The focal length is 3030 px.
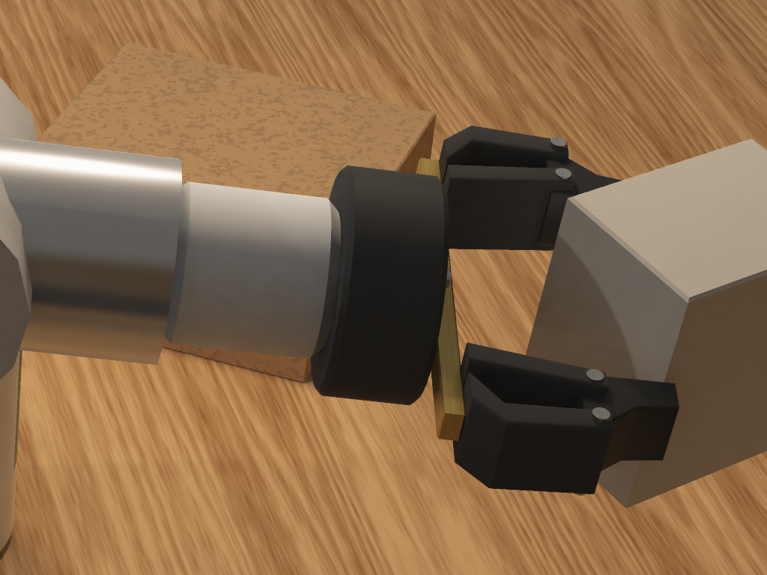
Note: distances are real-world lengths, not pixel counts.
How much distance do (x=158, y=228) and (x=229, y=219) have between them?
0.82 inches

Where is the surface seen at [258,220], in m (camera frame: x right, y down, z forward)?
(-0.032, -0.017, 0.777)

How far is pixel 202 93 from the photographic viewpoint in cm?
129.0

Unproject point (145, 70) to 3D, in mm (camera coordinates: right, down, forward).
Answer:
(-102, -94, 1304)

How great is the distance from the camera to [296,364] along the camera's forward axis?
1.172 metres

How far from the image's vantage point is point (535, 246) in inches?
33.17

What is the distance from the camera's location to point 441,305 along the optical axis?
77.1cm

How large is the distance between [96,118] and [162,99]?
35mm

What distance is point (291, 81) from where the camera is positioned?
1.309 metres

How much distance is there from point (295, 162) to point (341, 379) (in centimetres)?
47.3

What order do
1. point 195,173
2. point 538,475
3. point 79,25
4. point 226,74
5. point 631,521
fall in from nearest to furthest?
point 538,475, point 631,521, point 195,173, point 226,74, point 79,25

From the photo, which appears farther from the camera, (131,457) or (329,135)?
(329,135)

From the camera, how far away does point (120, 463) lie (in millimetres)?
1115

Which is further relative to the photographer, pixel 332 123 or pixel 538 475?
pixel 332 123

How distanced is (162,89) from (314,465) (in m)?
0.232

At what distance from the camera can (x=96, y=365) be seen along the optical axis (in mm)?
1171

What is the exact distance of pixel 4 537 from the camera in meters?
1.054
